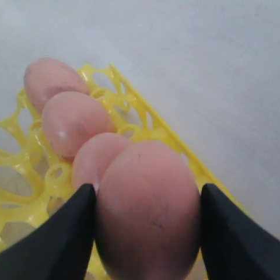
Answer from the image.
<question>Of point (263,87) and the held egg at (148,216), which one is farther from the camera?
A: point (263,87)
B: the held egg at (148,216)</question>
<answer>A</answer>
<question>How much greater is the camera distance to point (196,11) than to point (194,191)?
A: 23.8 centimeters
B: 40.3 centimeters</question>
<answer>A</answer>
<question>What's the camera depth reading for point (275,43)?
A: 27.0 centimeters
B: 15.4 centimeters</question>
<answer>A</answer>
